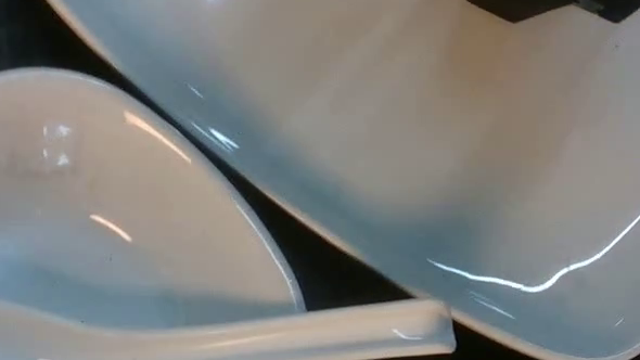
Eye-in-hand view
### I want to know how far point column 434, row 316 is from the camera. Measure in inches. Tell me briefly.
Around 10.0 inches.

### I want to know how far point column 532, row 197 is from the camera. Measure in inches. Tell me briefly.
Around 12.2 inches.

### I want to know how far point column 9, row 279 is from the camera. Measure in inches. Tell me briefly.
Around 10.5 inches.

### I want to know how far point column 336, row 115 is from the camera. Measure in inches. Tell me briefly.
Around 11.9 inches.

### I want to know how far point column 497, row 99 is from the camera. Measure in inches. Tell me briefly.
Around 12.5 inches.

